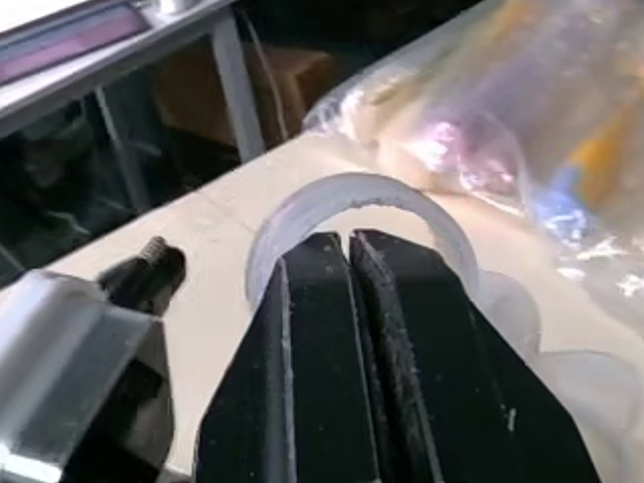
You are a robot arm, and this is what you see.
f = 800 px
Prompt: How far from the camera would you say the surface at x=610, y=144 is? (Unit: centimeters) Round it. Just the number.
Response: 57

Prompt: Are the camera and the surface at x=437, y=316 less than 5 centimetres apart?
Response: No

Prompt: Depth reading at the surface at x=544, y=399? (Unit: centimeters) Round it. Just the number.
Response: 7

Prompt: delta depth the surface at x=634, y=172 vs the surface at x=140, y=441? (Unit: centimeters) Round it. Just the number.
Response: 40

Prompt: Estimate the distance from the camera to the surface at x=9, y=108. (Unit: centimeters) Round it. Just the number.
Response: 128

